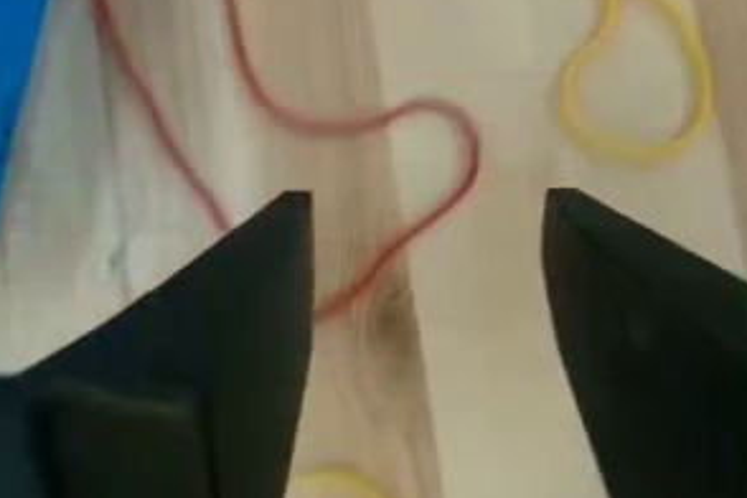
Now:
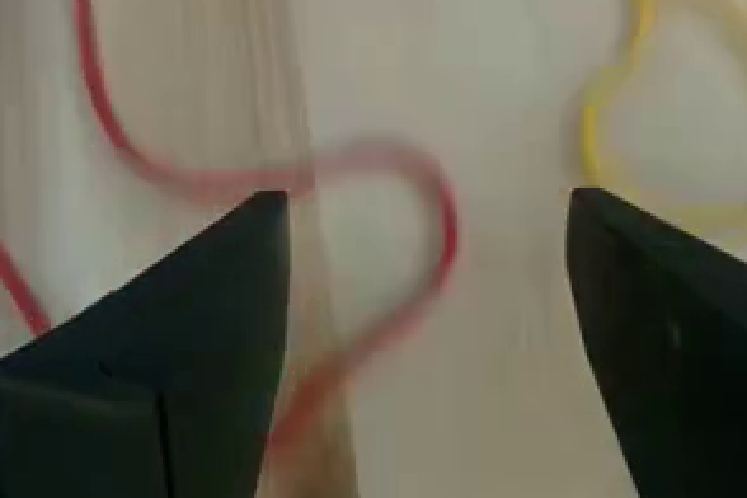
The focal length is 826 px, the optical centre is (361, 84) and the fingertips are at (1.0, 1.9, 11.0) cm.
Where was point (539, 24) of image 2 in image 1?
[538, 18]
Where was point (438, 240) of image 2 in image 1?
[467, 158]
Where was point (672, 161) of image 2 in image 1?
[623, 111]
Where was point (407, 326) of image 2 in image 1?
[448, 214]
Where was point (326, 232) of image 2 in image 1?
[394, 153]
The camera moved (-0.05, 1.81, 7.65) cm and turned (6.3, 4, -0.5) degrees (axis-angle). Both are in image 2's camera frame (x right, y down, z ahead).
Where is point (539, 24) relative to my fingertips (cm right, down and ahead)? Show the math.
Match in image 1: (538, 18)
Lens distortion: small
Corrected for the turn = (538, 18) rotated by (-6.3, -4, 0.5) degrees = (478, 111)
Parallax in y = 111 − 24 = 87 px
Pixels from centre = 111 − 84 = 27 px
Depth = (focal length × move down − pixels from centre × move ahead) ÷ parallax = (826 × 1.81 − 27 × 7.65) ÷ 87 = (1495.06 − 206.55) ÷ 87 = 1288.51 ÷ 87 = 14.8 cm
Right of the camera = (x − centre x) × depth ÷ focal length = (539 − 361) × 14.8 ÷ 826 = 3.2 cm
Down from the camera = (y − centre y) × depth ÷ focal length = (24 − 84) × 14.8 ÷ 826 = -1.1 cm
Offset = (right, down, depth) − fingertips = (3.2, -1.1, 14.8) − (1.0, 1.9, 11.0) = (2.2, -3.0, 3.8) cm
If I closed now, would that point be between the fingertips? no
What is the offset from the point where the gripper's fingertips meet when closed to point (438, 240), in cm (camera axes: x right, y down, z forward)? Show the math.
Match in image 1: (467, 158)
Lens distortion: small
Corrected for the turn = (467, 158) rotated by (-6.3, -4, 0.5) degrees = (409, 251)
Parallax in x = 409 − 438 = -29 px
Pixels from centre = 409 − 361 = 48 px
Depth = (focal length × move right − pixels from centre × move ahead) ÷ parallax = (826 × (-0.05) − 48 × 7.65) ÷ (-29) = (-41.3 − 367.2) ÷ (-29) = -408.5 ÷ (-29) = 14.1 cm
Right of the camera = (x − centre x) × depth ÷ focal length = (438 − 361) × 14.1 ÷ 826 = 1.3 cm
Down from the camera = (y − centre y) × depth ÷ focal length = (240 − 84) × 14.1 ÷ 826 = 2.7 cm
Offset = (right, down, depth) − fingertips = (1.3, 2.7, 14.1) − (1.0, 1.9, 11.0) = (0.3, 0.8, 3.1) cm
If I closed now, would that point be between the fingertips? no
